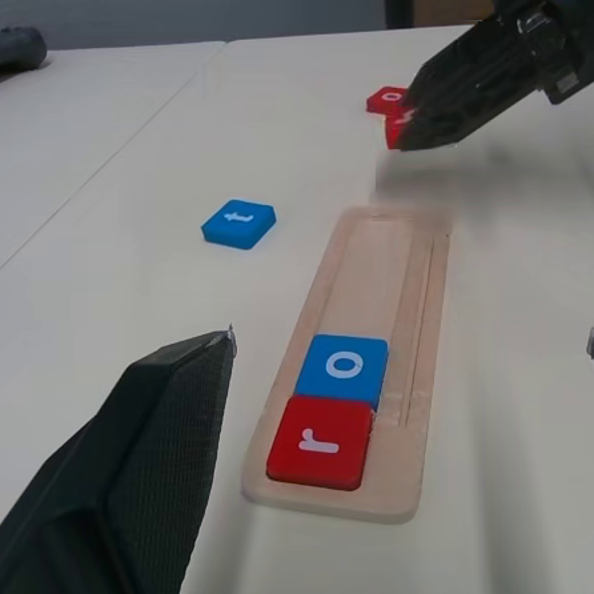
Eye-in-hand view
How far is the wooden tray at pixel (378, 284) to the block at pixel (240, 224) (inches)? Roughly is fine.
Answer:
Just about 4 in.
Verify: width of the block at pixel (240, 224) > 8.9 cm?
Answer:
No
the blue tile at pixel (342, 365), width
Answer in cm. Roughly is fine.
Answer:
Somewhere near 3 cm.
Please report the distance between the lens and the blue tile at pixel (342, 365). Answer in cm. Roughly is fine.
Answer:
The camera is 22 cm from the blue tile at pixel (342, 365).
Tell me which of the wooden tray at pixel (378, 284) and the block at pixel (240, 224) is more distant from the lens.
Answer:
The block is more distant.
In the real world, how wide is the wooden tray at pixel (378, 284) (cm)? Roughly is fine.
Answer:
Best guess: 7 cm.
